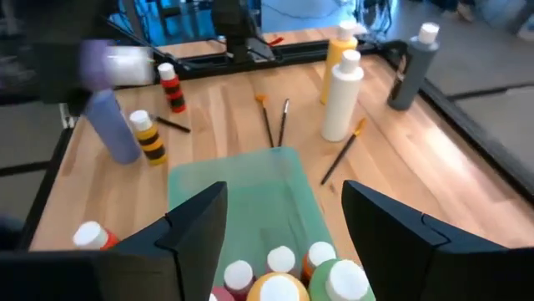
How far past the fingertips, in the pointing direction, is the teal tray at column 275, row 217? -> 0.244 metres or so.
For pointing straight at the teal tray at column 275, row 217, is the needed shift up or down in the camera frame? -> Down, as the camera sees it.
vertical offset of the white cap at column 89, row 238 from the tool axis in the gripper's own frame? -> Looks like 0.130 metres down.
Are my finger tips less than 0.2 metres off from the purple bottle at column 103, row 113? True or false? -> False.
Measured only along the gripper's pointing direction, how far away from the fingertips is the white cap at column 89, row 238? -> 0.132 metres more.
what's the side-to-side gap from the fingers to the white cap at column 89, row 238 -> 0.193 metres to the left to line up with the white cap at column 89, row 238.
